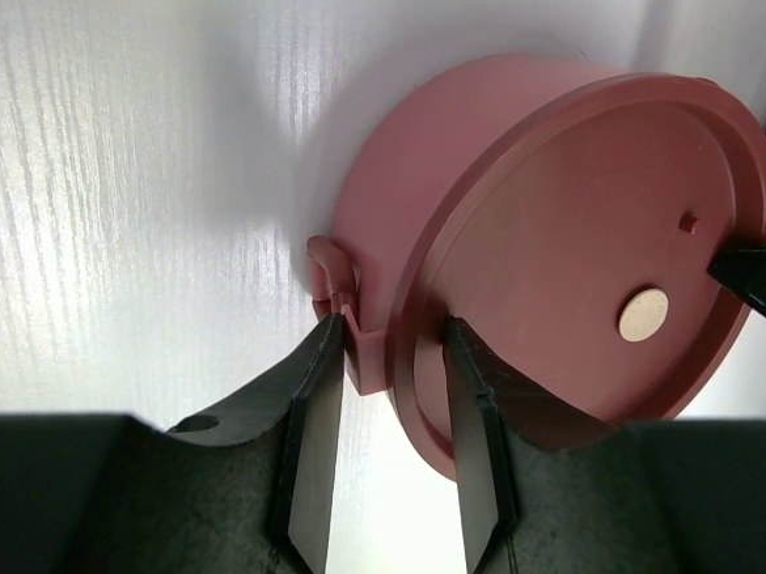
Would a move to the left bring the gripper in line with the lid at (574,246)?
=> no
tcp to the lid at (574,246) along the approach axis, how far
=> 2.0 cm
